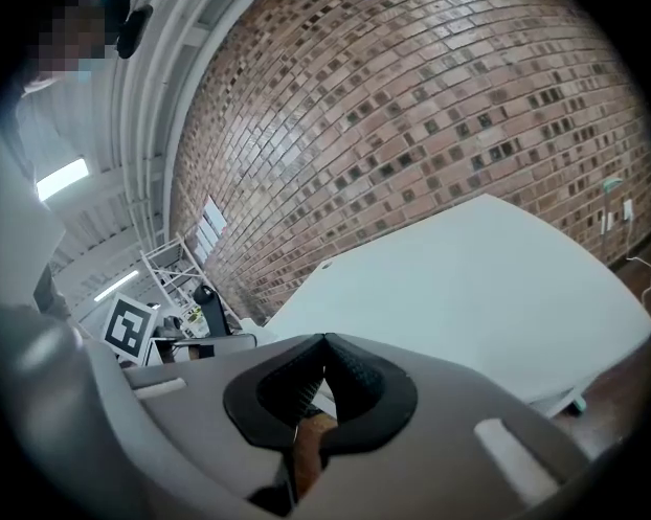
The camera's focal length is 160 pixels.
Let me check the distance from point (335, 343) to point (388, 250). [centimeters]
About 47.0 cm.
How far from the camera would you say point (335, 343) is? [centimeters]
About 9.1 cm.
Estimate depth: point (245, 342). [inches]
About 7.3 in.
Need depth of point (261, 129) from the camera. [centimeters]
About 62.8 cm.
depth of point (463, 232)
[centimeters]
About 32.2 cm.
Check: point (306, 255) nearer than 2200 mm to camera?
Yes.
